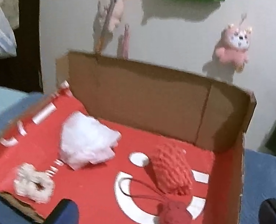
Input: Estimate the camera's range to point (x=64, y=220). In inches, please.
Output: 3.5 in.
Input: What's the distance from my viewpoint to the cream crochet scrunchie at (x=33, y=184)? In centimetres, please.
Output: 27.3 cm.
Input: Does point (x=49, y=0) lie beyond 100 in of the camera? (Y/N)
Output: N.
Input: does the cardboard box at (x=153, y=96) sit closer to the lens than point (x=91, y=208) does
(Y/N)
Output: N.
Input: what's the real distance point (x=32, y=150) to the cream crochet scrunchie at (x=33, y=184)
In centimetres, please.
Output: 9.1 cm.
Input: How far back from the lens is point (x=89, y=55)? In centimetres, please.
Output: 41.1 cm.
